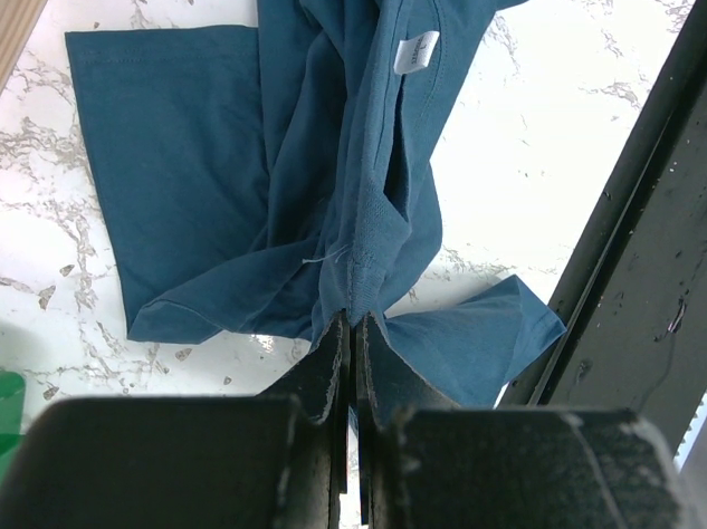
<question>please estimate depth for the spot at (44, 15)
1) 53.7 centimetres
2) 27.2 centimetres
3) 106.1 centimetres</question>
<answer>2) 27.2 centimetres</answer>
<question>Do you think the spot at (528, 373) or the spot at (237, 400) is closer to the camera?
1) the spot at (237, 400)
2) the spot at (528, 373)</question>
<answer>1) the spot at (237, 400)</answer>
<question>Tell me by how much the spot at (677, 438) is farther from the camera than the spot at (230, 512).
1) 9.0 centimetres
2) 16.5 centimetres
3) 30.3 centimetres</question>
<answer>3) 30.3 centimetres</answer>
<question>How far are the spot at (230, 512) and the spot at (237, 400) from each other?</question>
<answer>0.9 centimetres.</answer>
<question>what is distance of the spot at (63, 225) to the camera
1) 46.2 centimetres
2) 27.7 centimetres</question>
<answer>2) 27.7 centimetres</answer>
